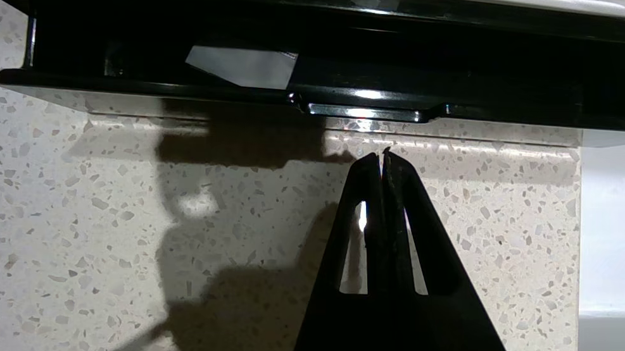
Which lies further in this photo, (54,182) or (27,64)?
(54,182)

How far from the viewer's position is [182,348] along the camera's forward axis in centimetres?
17.3

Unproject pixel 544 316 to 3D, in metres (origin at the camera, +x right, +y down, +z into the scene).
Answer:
(0.105, 0.064, 0.175)

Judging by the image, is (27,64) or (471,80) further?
(471,80)

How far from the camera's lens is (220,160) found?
0.178 m

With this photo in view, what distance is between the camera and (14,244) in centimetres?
17.5

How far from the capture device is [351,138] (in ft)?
0.588

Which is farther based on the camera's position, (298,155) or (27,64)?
(298,155)

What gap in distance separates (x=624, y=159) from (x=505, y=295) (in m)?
0.227

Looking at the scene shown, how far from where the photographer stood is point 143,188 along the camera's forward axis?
0.177m

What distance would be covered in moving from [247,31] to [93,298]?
0.123 meters

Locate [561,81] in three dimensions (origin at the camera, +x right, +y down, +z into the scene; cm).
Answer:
(10.3, -3.9, 16.3)

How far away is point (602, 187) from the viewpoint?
1.016 feet

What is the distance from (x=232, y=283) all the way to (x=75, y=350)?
6.7 centimetres

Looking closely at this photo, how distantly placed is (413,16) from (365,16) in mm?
14

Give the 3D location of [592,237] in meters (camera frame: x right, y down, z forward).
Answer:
(0.217, 0.048, 0.302)

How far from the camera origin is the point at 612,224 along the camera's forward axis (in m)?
0.305

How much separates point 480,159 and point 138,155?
0.147 metres

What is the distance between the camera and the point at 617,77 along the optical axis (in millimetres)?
145

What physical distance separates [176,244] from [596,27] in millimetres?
168

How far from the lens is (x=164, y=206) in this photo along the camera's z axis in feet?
0.579
